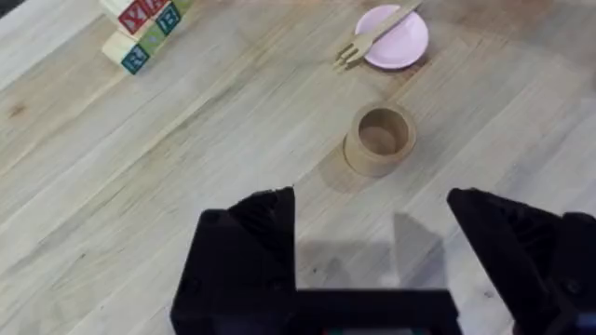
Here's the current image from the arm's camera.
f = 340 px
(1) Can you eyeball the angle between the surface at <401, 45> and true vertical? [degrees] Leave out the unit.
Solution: 87
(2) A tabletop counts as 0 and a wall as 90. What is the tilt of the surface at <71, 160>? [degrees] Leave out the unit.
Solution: 0
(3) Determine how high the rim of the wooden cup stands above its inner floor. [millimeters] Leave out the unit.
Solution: 46
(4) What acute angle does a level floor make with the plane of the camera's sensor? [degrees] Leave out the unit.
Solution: 15
